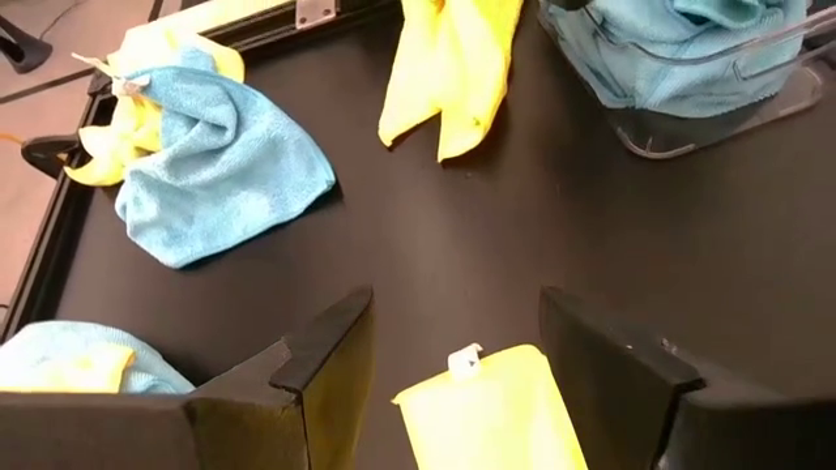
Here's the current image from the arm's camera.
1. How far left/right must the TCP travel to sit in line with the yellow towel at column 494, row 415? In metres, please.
0.035 metres right
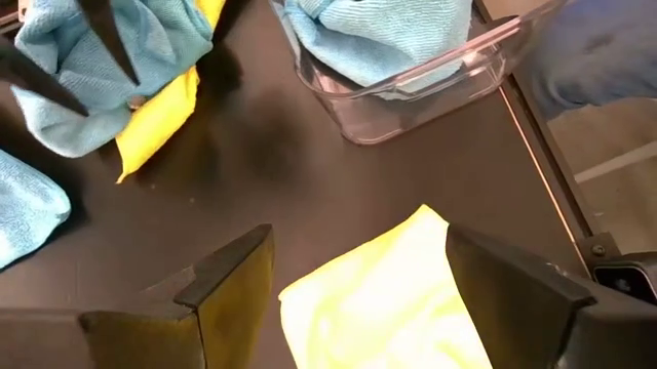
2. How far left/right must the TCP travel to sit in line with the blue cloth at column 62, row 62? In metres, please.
0.204 metres left
